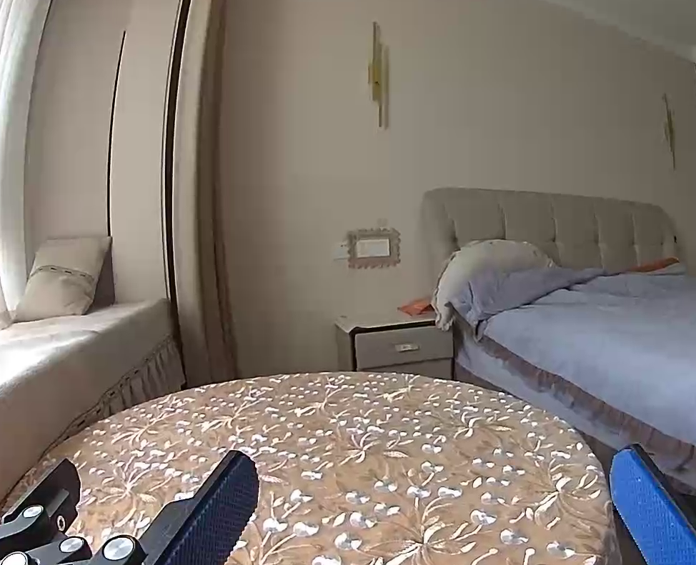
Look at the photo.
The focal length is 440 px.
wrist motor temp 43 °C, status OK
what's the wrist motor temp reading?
The wrist motor is at 43 °C.
depth check: the spot at pixel (629, 167) vs the spot at pixel (80, 339), which is farther
I think the spot at pixel (629, 167).
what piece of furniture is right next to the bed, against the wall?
a nightstand
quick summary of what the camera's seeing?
A bedroom seen over a round table with a floral cloth, with a bed, a bedside cabinet and a cushioned window seat behind it, and gripper fingers in the foreground.
Which object has the greater depth, the nightstand @ (404, 341) or the spot at pixel (599, 36)?
The spot at pixel (599, 36).
If you stretched a string from the spot at pixel (80, 339) straight to the nightstand @ (404, 341), how long would it be, in feet?
The distance is about 4.3 ft.
